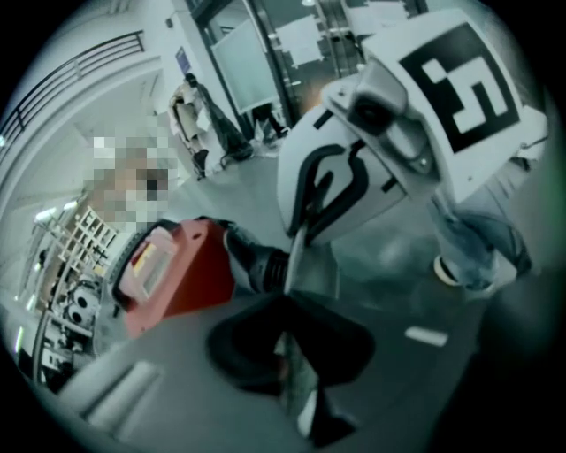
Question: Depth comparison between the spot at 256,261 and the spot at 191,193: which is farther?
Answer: spot at 191,193

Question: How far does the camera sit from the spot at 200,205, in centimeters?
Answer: 129

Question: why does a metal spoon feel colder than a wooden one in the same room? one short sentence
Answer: metal conducts heat away from your hand faster than wood does.

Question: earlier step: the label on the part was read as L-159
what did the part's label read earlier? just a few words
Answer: it read L-159

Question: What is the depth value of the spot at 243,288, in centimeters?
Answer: 15

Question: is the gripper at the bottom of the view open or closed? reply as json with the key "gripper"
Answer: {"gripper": "closed"}

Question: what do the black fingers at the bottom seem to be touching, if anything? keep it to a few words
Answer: a thin, flat, shiny strip

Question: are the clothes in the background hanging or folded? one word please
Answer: hanging

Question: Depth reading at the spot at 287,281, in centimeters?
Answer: 11

